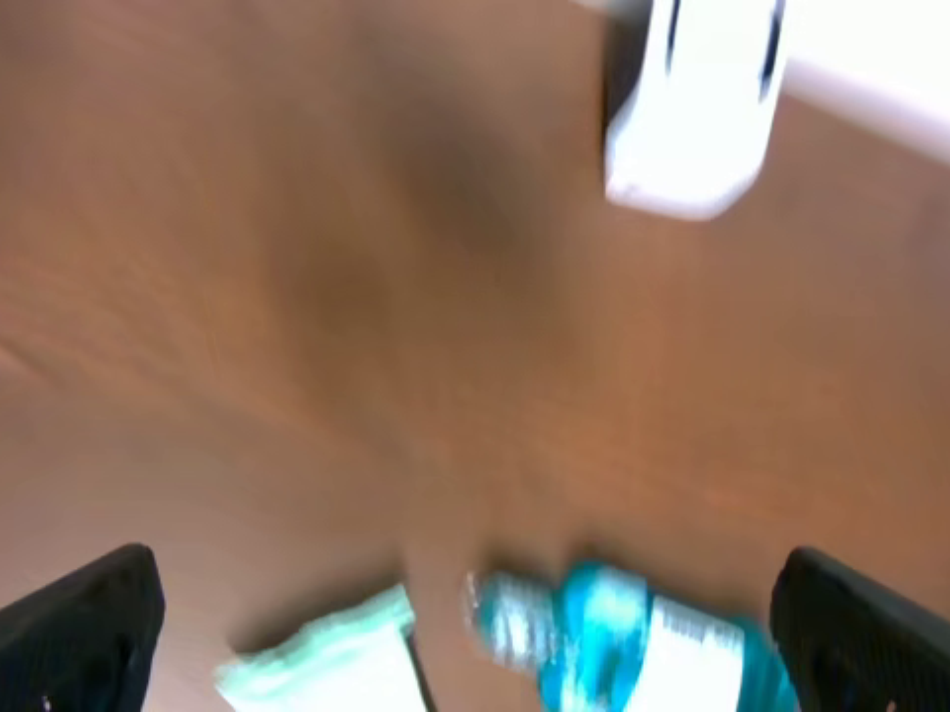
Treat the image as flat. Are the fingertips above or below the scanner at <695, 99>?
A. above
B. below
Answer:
B. below
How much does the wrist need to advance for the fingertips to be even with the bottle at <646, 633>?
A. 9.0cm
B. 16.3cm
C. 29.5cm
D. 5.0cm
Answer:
B. 16.3cm
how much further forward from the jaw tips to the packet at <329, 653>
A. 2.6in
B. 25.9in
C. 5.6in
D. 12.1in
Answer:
C. 5.6in
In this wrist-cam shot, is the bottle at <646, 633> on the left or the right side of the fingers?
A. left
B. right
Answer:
B. right
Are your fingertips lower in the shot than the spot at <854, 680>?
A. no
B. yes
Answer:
A. no
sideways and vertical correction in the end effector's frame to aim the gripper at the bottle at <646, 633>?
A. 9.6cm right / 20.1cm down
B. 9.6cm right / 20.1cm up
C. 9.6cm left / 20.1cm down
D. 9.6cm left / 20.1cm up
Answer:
A. 9.6cm right / 20.1cm down
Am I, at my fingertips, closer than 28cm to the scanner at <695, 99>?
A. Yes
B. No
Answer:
B. No
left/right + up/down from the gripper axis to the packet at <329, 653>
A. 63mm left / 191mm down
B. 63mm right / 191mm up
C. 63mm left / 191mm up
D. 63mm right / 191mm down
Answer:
A. 63mm left / 191mm down
